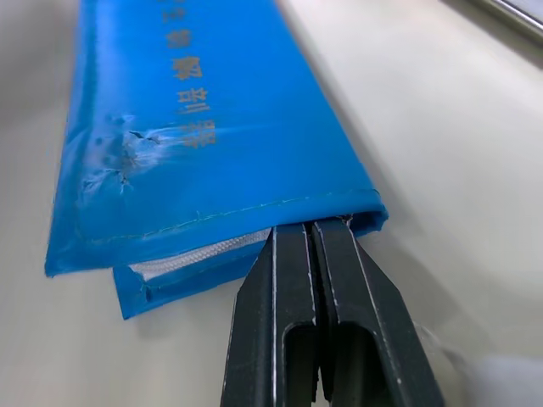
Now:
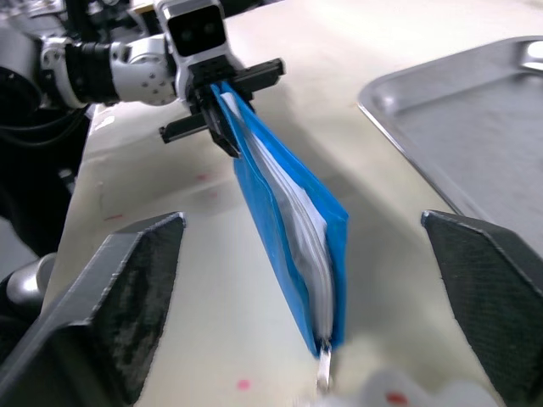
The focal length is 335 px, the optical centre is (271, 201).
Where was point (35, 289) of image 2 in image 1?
out of view
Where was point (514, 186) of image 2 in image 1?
out of view
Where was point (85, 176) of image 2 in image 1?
out of view
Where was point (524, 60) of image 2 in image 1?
out of view
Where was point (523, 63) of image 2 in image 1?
out of view
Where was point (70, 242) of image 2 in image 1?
out of view
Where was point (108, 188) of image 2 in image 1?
out of view
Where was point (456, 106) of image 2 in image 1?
out of view
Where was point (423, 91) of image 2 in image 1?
out of view
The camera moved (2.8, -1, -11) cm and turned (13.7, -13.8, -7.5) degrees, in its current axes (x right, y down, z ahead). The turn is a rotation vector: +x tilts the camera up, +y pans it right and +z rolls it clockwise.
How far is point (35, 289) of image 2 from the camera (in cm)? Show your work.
Match in image 1: out of view, so can't triangulate
Estimated depth ≈ 39.2 cm
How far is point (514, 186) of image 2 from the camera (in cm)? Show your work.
Match in image 1: out of view, so can't triangulate
Estimated depth ≈ 22.3 cm
